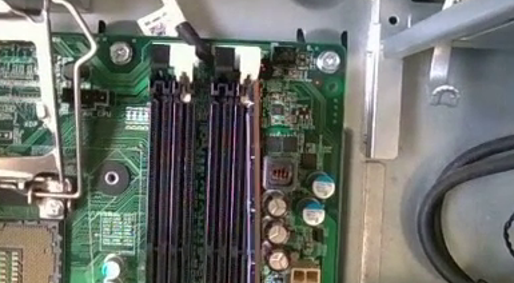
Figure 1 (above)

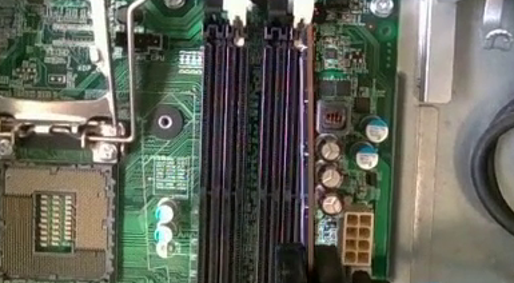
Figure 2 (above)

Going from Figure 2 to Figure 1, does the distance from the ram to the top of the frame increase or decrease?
increase

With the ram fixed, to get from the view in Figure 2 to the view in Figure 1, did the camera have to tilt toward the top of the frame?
yes

